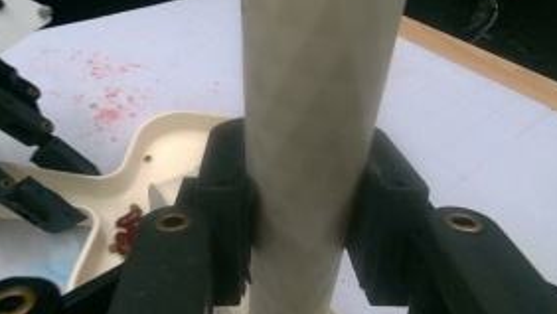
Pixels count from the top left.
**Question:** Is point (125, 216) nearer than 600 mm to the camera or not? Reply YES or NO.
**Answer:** YES

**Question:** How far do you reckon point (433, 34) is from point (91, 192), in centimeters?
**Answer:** 45.2 cm

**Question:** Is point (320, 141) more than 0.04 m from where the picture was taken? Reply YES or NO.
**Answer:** YES

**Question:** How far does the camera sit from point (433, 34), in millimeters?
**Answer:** 541 mm

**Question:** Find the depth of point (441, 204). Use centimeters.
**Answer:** 29.4 cm

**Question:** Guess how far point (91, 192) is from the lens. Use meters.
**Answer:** 0.264 m

